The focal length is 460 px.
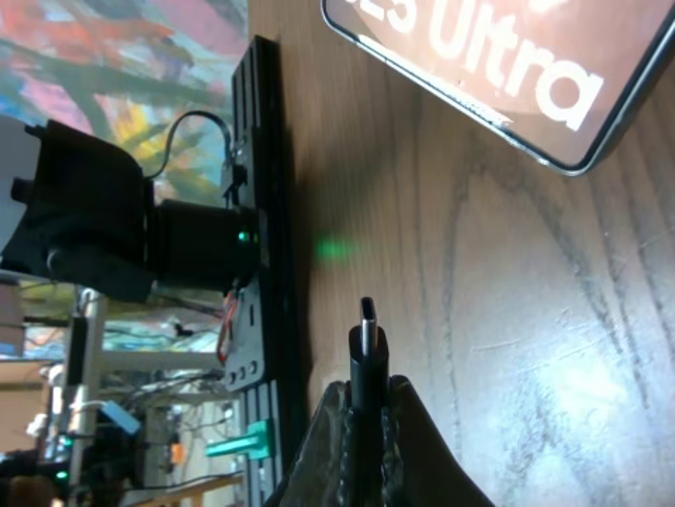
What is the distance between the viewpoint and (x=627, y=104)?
0.227 feet

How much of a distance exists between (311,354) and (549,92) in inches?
9.70

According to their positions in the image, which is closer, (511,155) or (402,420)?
(402,420)

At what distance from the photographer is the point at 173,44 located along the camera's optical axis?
2.837 ft

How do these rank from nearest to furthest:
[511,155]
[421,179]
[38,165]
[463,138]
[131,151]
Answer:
[511,155] < [463,138] < [421,179] < [38,165] < [131,151]

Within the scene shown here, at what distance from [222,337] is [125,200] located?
0.126 meters

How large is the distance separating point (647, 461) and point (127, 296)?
0.281 m

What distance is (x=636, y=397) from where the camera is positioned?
5.22 inches

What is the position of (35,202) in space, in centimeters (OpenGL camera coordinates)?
(-16.0, 2.7, -24.7)

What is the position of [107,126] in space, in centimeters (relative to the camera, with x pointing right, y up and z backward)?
(-52.1, 28.9, -105.1)

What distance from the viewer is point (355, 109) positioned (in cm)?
28.9

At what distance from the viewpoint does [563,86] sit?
7.5cm

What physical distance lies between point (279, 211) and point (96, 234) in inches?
4.86

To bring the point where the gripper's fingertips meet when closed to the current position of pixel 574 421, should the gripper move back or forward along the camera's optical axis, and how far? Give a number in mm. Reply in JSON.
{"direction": "forward", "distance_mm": 53}

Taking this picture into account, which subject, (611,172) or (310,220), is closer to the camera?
(611,172)

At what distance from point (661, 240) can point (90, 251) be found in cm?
27.2

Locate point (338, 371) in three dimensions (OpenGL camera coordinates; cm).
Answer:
(0.1, -6.9, -26.9)

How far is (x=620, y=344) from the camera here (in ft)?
0.453

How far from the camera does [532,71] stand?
0.258ft

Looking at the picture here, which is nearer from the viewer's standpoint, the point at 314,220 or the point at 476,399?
the point at 476,399

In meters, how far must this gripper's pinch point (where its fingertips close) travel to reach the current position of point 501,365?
0.100

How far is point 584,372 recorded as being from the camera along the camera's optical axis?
0.147 m

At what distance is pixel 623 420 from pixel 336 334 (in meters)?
0.166

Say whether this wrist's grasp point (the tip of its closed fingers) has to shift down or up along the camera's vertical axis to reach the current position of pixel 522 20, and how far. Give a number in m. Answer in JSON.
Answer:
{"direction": "up", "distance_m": 0.074}

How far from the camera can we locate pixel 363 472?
6.5 centimetres

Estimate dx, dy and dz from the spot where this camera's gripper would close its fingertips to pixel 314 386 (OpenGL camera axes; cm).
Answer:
(-1.8, -5.0, -19.6)

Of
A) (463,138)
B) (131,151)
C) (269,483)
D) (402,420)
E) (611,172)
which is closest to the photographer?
(402,420)
